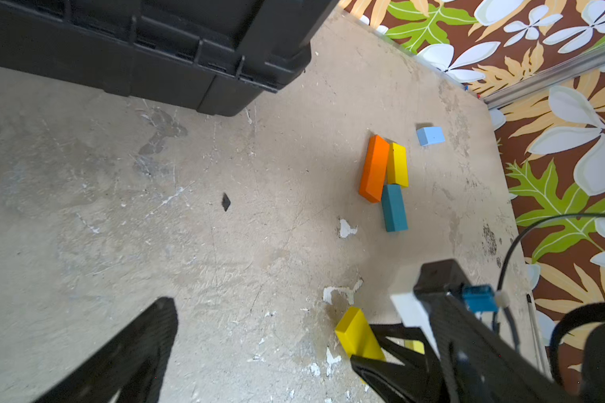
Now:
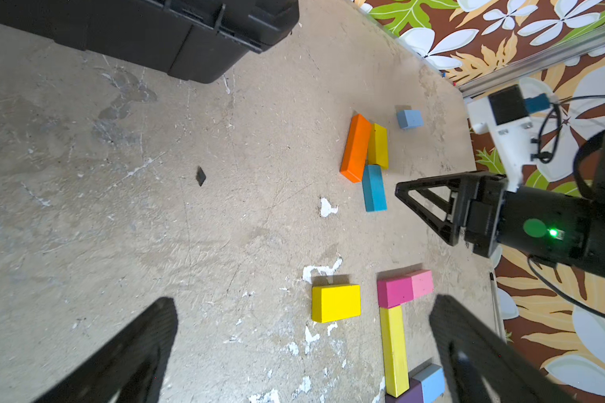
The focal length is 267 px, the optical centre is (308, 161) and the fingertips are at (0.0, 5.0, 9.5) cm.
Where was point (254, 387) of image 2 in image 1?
out of view
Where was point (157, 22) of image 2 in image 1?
[188, 72]
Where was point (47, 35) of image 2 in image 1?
[98, 86]
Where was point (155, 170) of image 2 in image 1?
[185, 198]
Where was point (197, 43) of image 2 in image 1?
[221, 86]
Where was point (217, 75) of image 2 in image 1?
[239, 108]
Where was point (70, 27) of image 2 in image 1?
[116, 80]
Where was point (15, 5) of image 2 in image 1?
[76, 67]
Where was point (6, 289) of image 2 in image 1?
[63, 306]
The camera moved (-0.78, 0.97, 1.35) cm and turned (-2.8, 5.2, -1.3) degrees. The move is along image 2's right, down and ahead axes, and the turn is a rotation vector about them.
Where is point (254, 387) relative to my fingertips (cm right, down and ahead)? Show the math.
In image 1: out of view, so can't triangulate
Depth ≈ 22.3 cm
Right of the camera ≈ -4.5 cm
Down from the camera ≈ 17.7 cm
From the fingertips = (right, down, depth) - fingertips = (-4.5, 17.7, 22.3) - (0.0, 5.0, 9.5) = (-4.5, 12.7, 12.8) cm
Between the fingers? no
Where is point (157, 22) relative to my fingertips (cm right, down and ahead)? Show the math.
In image 1: (188, 72)
Lens distortion: small
Corrected for the turn = (188, 72) rotated by (2.8, -5.2, 1.3) degrees = (157, 49)
Shift in y = 49 - 22 = 27 px
Pixels from centre = 49 - 161 = -112 px
Depth = (focal length · move down - pixels from centre · move ahead) / shift = (267 · 0.97 - (-112) · 1.35) / 27 = (258.99 - (-151.2)) / 27 = 410.19 / 27 = 15.2 cm
Right of the camera ≈ -8.6 cm
Down from the camera ≈ -7.4 cm
From the fingertips = (right, down, depth) - fingertips = (-8.6, -7.4, 15.2) - (0.0, 5.0, 9.5) = (-8.6, -12.4, 5.7) cm
Between the fingers? no
